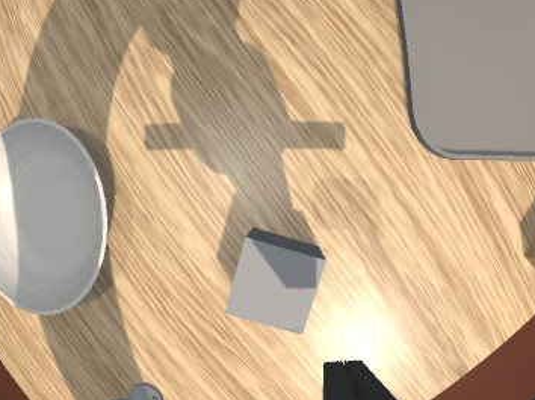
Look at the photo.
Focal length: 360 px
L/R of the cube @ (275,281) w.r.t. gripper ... left
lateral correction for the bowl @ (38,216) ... left
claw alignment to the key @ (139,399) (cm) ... left 14 and down 8
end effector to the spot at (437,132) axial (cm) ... 9
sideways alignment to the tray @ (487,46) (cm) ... right 13
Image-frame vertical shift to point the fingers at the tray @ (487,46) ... up
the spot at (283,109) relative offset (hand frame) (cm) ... left 2, up 14 and forward 10
